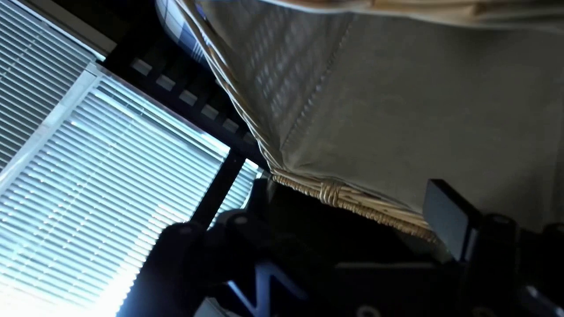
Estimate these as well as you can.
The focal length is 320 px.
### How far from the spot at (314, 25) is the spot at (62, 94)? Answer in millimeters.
I'd say 1140 mm.

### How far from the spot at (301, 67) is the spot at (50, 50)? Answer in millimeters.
I'd say 1181 mm.

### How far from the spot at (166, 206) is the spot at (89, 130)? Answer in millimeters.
I'd say 404 mm.

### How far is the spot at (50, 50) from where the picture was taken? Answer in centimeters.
Somewhere near 117.7 cm.

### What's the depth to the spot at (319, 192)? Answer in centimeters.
About 45.7 cm from the camera.

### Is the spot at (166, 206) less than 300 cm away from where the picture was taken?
yes

